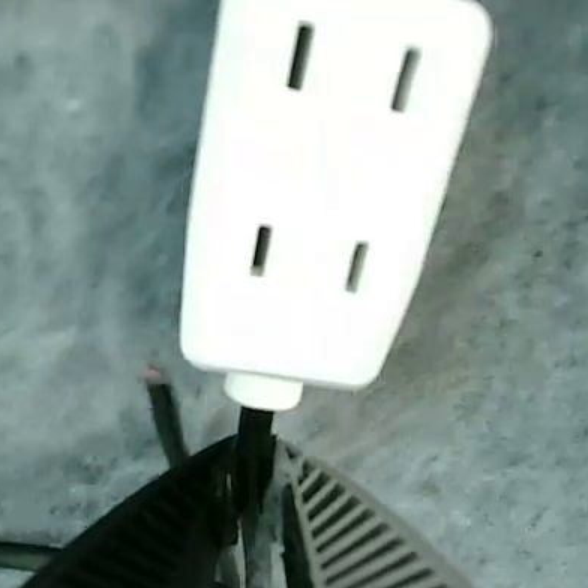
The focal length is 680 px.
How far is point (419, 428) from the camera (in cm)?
14.5
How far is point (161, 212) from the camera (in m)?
0.11
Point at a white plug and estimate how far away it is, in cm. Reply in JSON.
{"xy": [341, 98], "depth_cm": 8.0}
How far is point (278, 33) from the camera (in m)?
0.08
